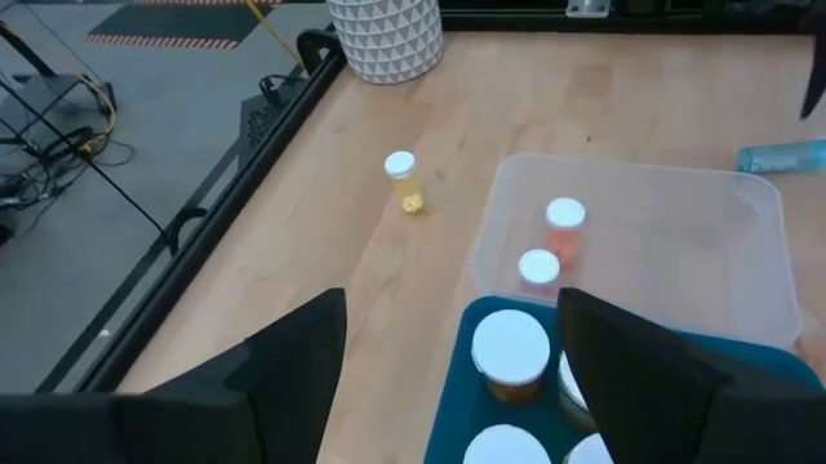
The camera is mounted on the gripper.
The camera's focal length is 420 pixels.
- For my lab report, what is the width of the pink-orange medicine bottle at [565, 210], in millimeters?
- ~22mm
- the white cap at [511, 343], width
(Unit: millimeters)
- ~44mm
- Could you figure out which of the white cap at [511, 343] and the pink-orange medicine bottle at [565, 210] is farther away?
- The pink-orange medicine bottle
